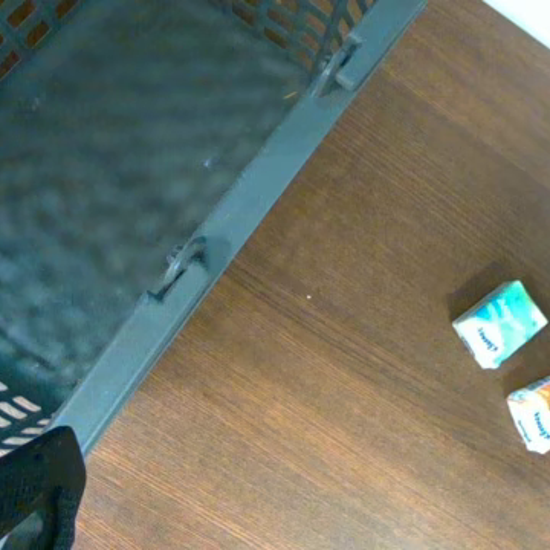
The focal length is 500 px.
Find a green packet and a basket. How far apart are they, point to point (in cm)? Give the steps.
Green packet: pixel (504, 320), depth ≈ 46.1 cm
Basket: pixel (80, 136), depth ≈ 42.4 cm
Offset in the image plane ≈ 41.0 cm
Depth offset = 46.1 - 42.4 = 3.7 cm
Distance = √(offset in the image plane² + depth offset²) = √(41.0² + 3.7²) = 41.2 cm
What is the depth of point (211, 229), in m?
0.182
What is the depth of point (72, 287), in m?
0.404
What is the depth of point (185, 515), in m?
0.415
